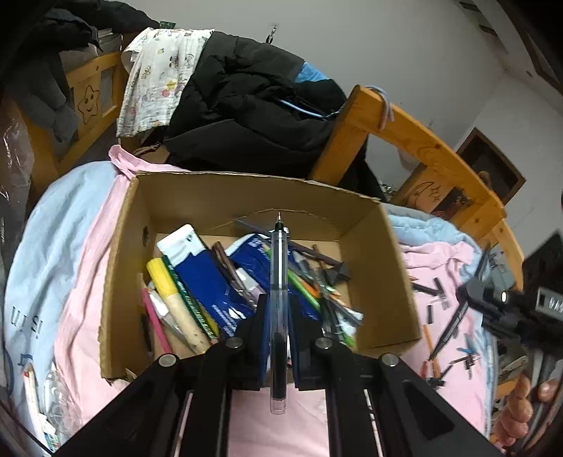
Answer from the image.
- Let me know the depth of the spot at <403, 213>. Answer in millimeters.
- 342 mm
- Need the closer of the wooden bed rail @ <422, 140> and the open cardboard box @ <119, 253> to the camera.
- the open cardboard box
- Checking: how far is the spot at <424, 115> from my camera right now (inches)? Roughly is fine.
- 61 in
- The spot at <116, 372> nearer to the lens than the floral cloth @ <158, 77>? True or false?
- true
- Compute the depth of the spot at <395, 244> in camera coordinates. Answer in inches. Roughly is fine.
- 9 in
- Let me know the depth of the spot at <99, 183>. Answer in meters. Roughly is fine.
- 0.25 m
